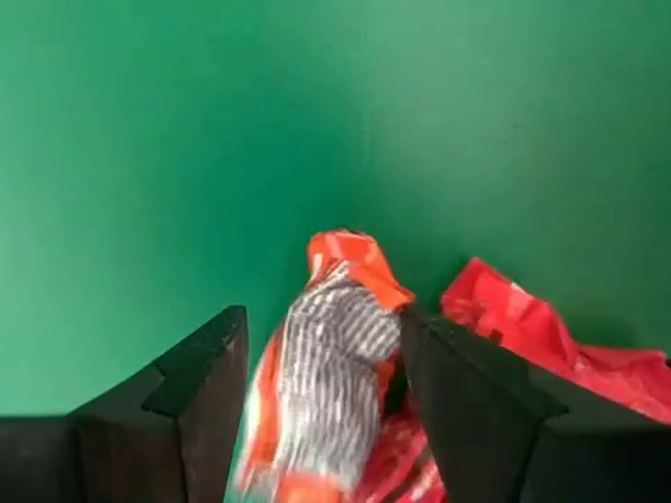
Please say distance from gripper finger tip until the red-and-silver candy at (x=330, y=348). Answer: About 0.006 metres from the red-and-silver candy at (x=330, y=348).
